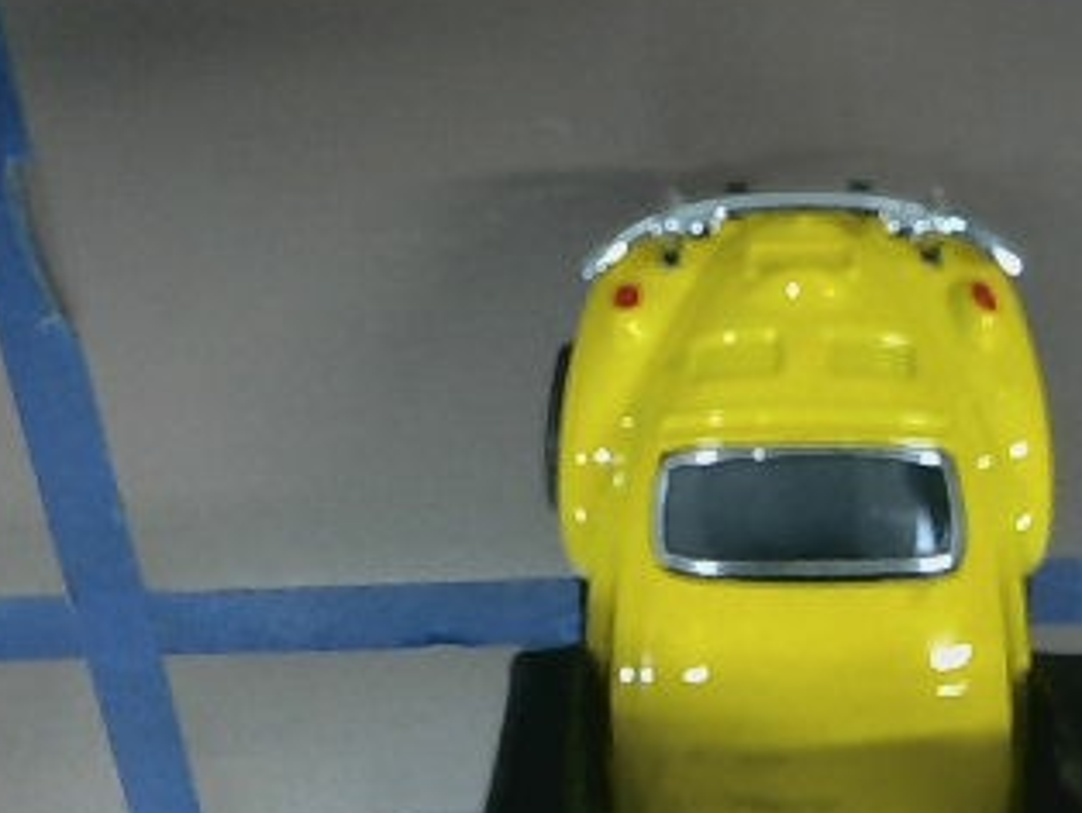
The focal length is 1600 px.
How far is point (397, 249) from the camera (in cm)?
18.3
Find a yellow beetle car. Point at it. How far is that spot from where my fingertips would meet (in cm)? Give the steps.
Where the fingertips would meet: at (801, 752), depth ≈ 16.0 cm
Yellow beetle car: at (794, 439), depth ≈ 13.9 cm
Ahead = object depth - fingertip depth = 13.9 - 16.0 = -2.1 cm
Right of the fingertips ≈ -0.2 cm
Down from the fingertips ≈ -3.5 cm
Distance = √(ahead² + right² + down²) = √((-2.1)² + (-0.2)² + (-3.5)²) = 4.1 cm
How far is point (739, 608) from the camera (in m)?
0.135
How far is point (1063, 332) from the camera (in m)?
0.184
